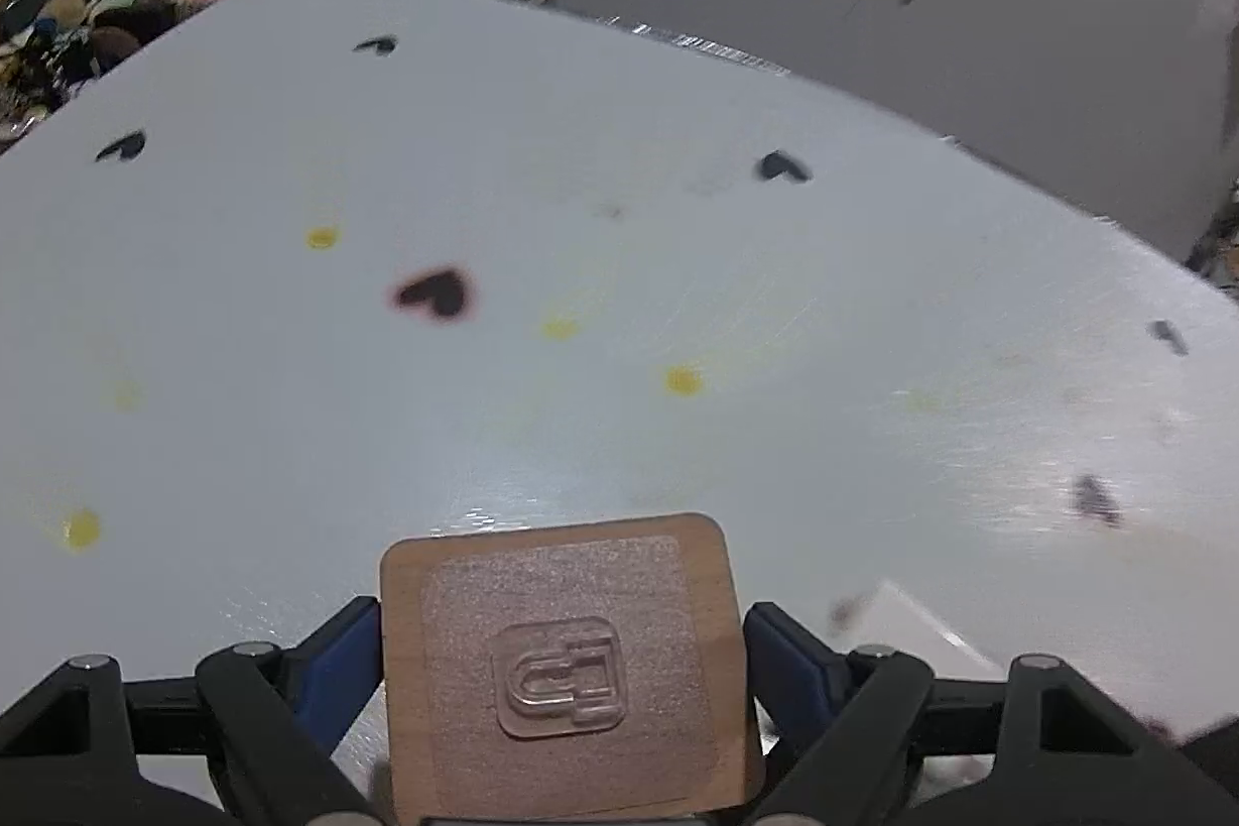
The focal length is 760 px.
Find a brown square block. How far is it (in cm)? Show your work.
Pixel: (565, 670)
Edges: (387, 692), (744, 658)
Span in the image = √((744 - 387)² + (692 - 658)²) = 359 px
Actual span ≈ 6.5 cm
Depth = focal length · actual span / span in the image = 760 · 6.5 / 359 = 13.8 cm
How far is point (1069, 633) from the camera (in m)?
0.23
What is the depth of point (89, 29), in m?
0.63
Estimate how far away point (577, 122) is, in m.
0.36
